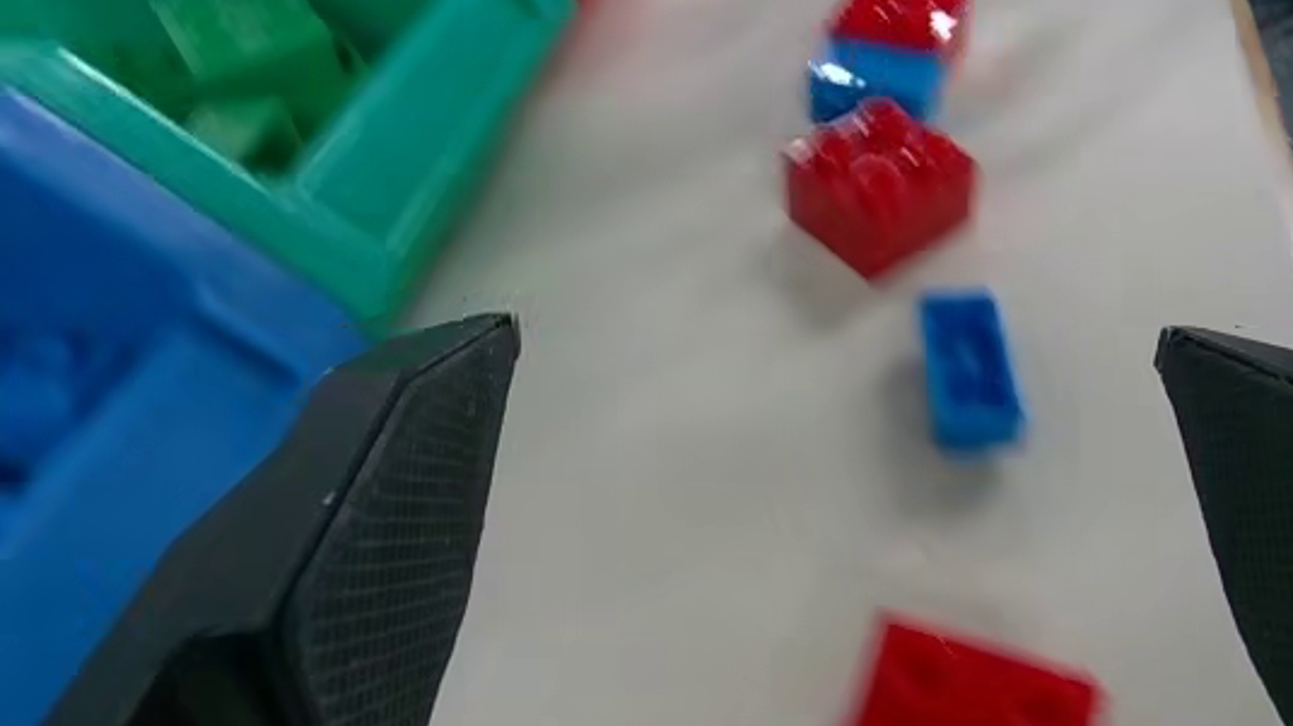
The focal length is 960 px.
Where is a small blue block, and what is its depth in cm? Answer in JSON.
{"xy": [855, 71], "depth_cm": 23.7}
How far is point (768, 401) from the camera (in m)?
0.190
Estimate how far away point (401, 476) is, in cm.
7.1
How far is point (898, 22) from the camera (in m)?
0.246
